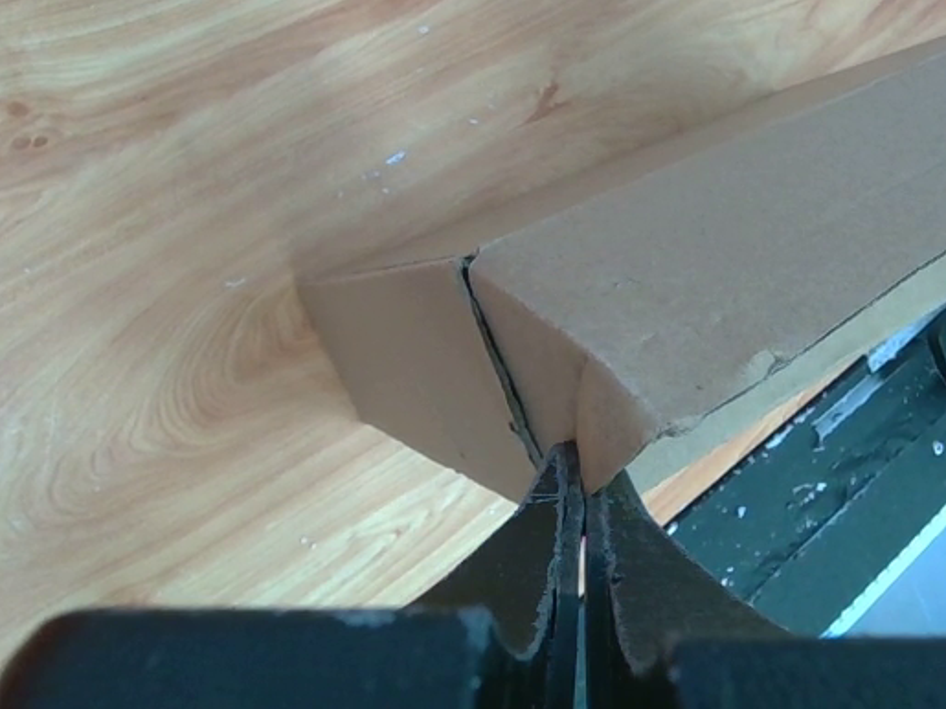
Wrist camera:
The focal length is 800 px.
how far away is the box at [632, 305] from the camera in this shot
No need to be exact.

approx. 14 cm

